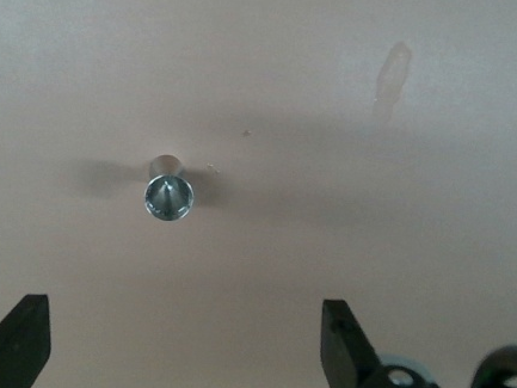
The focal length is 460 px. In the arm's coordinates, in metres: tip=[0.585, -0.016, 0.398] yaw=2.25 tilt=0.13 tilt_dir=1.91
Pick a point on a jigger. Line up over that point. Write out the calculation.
Jigger: at (166, 192)
Where the gripper would land: (164, 153)
Gap right in the picture ≈ 0.000 m
Gap up in the picture ≈ -0.024 m
Picture right, in the arm's axes = (cos(yaw), sin(yaw)) = (cos(2.25), sin(2.25)) = (-0.628, 0.778)
Picture up, in the arm's axes = (-sin(yaw), cos(yaw)) = (-0.778, -0.628)
Move = gap right × picture right + gap up × picture up = 0.000 × (-0.628, 0.778) + (-0.024) × (-0.778, -0.628) = (0.019, 0.015) m
Target = tip + move = (0.585, -0.016) + (0.019, 0.015) = (0.604, -0.001) m
Distance to move = √(0.019² + 0.015²) = 0.024 m
Lined up before moving (within 0.02 m)? 0.024 ≥ 0.02, so no
